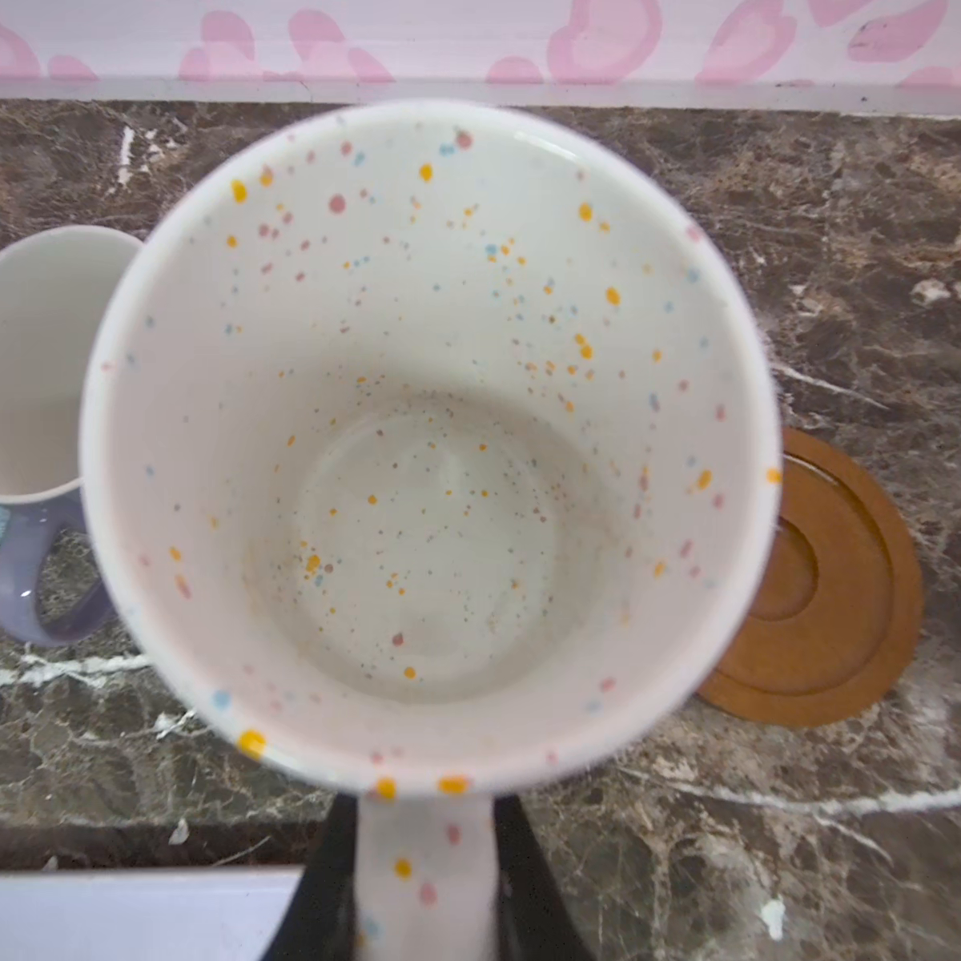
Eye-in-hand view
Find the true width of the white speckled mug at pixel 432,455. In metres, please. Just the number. 0.084
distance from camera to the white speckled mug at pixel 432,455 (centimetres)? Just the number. 13.9
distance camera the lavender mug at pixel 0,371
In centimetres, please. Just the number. 18.8
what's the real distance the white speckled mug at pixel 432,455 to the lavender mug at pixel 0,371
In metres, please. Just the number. 0.160
